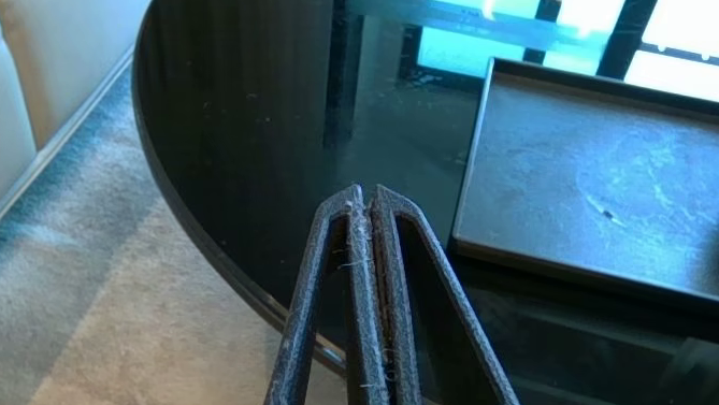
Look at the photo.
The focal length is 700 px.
Q: Measure the straight-line distance from pixel x=9, y=306 to the tray near x=585, y=173. I need it in centimetres. Leave out the unit.
A: 79.4
Q: Pixel x=9, y=306 and the tray near x=585, y=173: which one is nearer to the camera?
A: tray near x=585, y=173
Q: Tell me how far into the scene pixel x=283, y=87 sits, measured from the camera. I need it in centimetres. Leave out the unit.
A: 62.3
Q: Would pixel x=46, y=314 be farther from the viewpoint than pixel x=569, y=308?
A: yep
Q: In terms of distance from the camera, does pixel x=8, y=219 exceed pixel x=573, y=28?
A: yep
Q: Estimate how far pixel x=573, y=28 lies from pixel x=569, y=308 in the physical scene. I need it in centimetres. Leave out the unit.
A: 38.0
